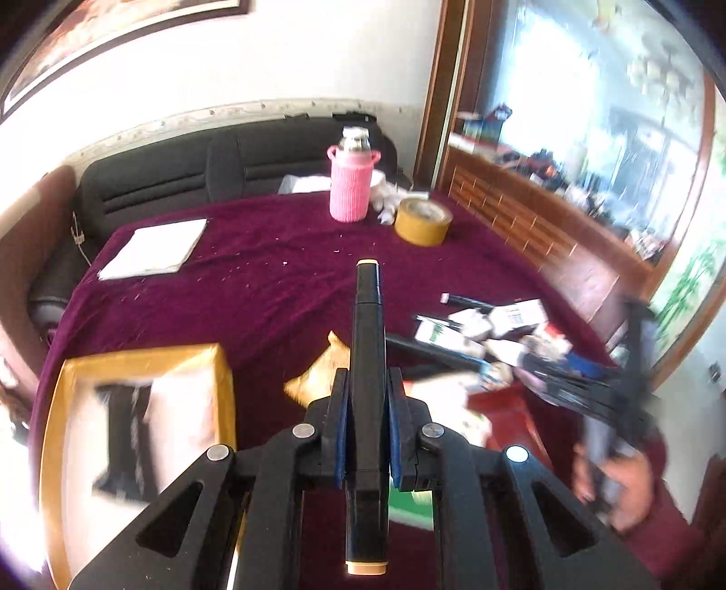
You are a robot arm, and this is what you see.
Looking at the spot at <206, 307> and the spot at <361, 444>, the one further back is the spot at <206, 307>.
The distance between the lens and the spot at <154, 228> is 45.2 cm.
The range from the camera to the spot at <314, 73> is 114.6 cm.
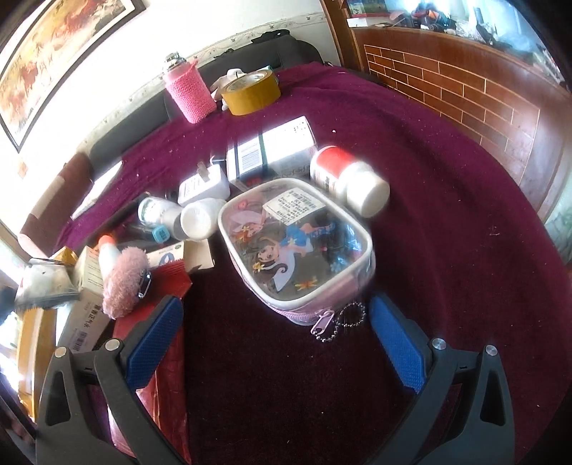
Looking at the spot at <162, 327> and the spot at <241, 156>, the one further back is the spot at <241, 156>.
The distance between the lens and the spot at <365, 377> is 8.5 cm.
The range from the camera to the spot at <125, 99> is 115.3 cm.
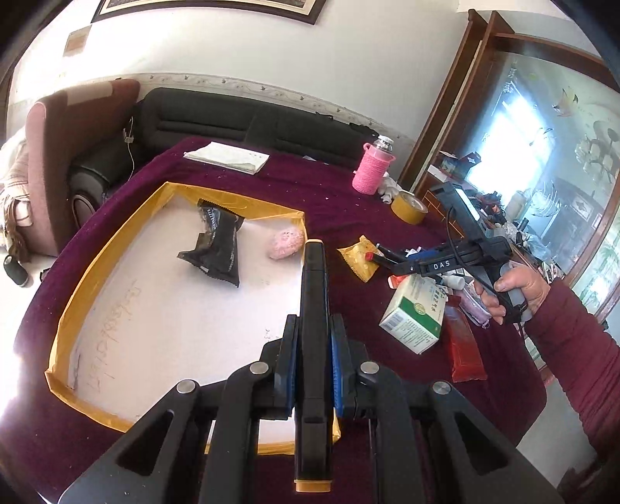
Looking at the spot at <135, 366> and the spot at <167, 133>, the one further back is the spot at <167, 133>.
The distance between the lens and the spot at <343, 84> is 139.6 cm.
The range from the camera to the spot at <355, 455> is 15.3 cm.
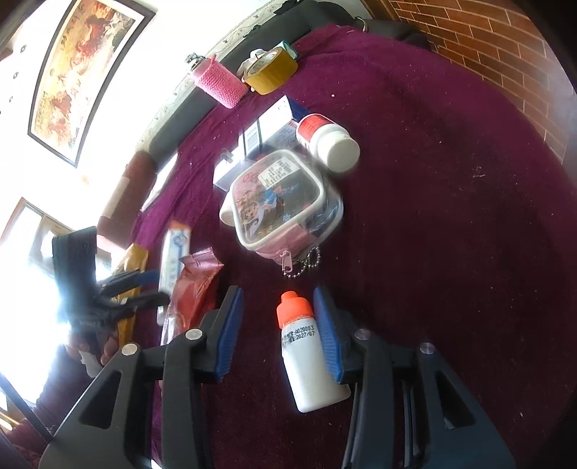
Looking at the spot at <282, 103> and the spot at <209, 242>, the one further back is the spot at <209, 242>.
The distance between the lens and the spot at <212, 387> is 15.0 cm.
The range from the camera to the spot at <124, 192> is 143.1 cm.
